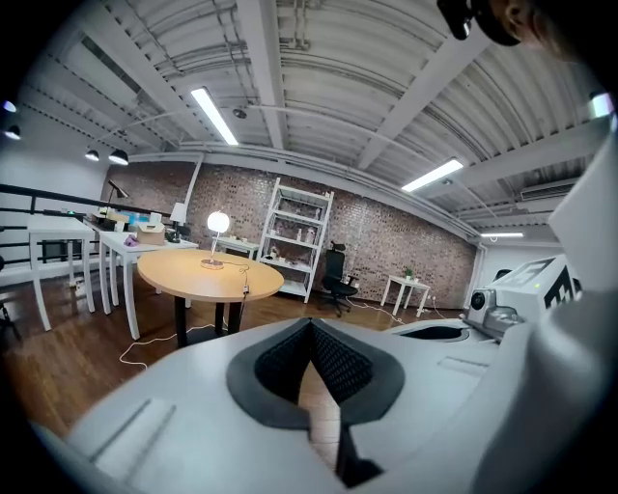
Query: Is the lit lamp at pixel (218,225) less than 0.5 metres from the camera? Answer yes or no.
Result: no
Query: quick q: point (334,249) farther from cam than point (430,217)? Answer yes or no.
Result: no
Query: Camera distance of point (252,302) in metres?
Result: 2.0 metres
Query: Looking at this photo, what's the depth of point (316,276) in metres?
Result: 3.0 metres
